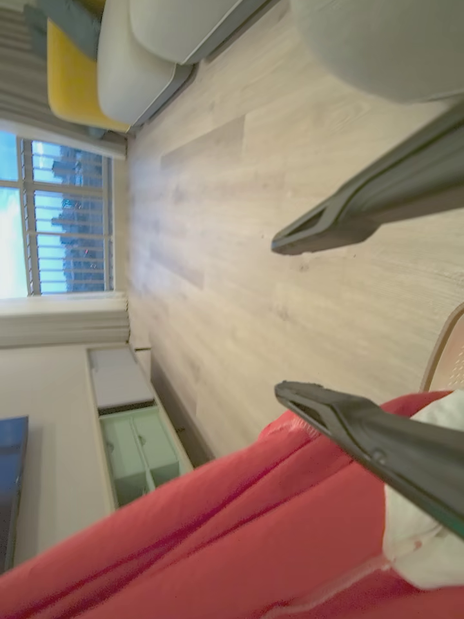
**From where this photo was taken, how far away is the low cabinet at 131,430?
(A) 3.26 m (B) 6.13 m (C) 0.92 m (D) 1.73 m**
D

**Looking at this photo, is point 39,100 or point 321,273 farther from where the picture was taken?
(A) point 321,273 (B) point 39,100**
B

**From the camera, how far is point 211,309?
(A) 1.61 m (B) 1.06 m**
A

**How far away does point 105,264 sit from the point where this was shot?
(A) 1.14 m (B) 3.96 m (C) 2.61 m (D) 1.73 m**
B

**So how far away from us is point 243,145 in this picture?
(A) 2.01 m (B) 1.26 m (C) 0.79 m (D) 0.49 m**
B

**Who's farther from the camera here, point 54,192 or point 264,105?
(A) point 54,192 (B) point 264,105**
A

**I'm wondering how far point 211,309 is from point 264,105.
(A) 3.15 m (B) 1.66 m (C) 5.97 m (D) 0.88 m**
D

